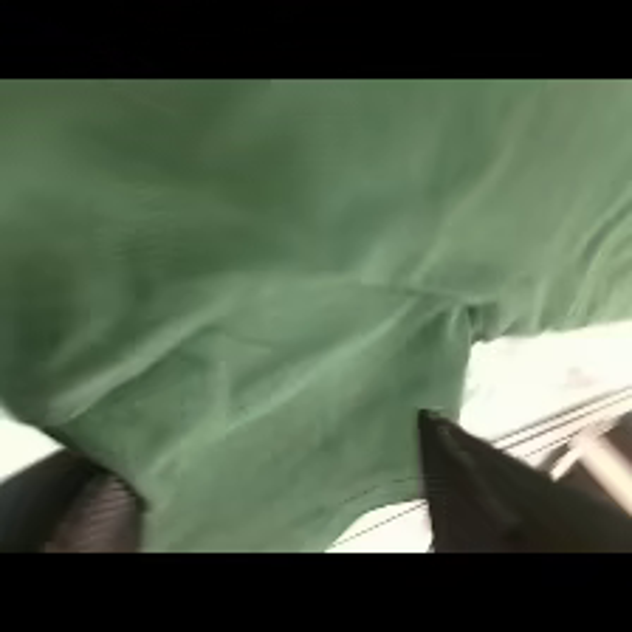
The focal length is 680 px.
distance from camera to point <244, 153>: 14.7 centimeters.
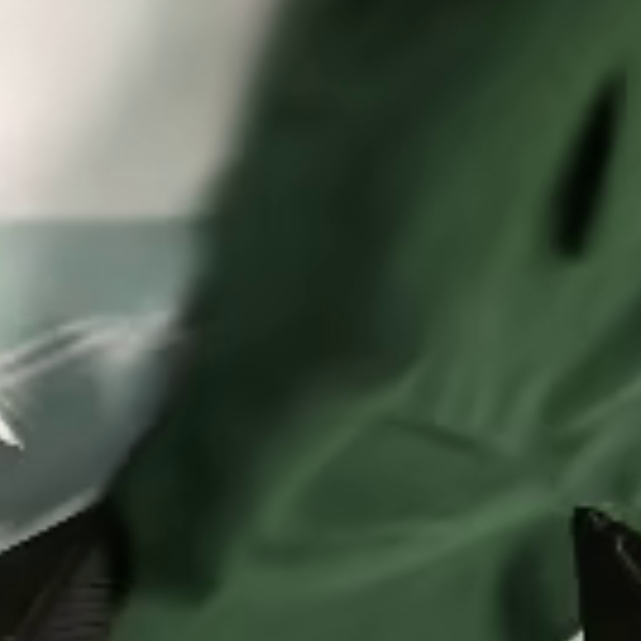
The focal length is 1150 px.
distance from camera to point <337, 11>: 16.2 centimeters.
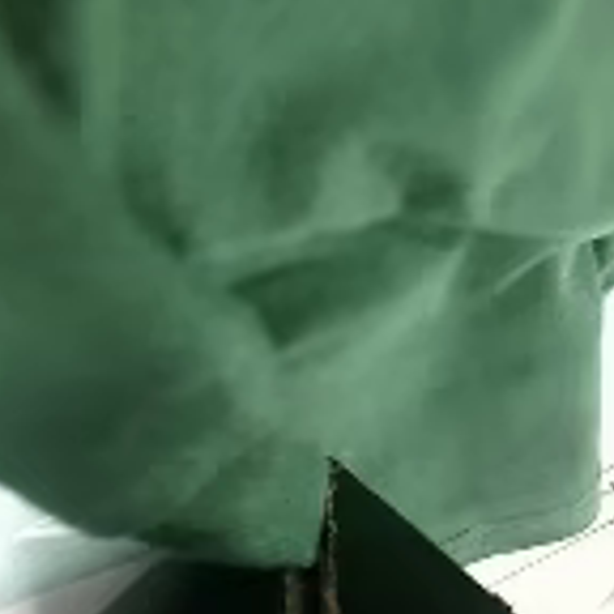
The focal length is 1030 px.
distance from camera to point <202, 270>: 16.8 centimeters.
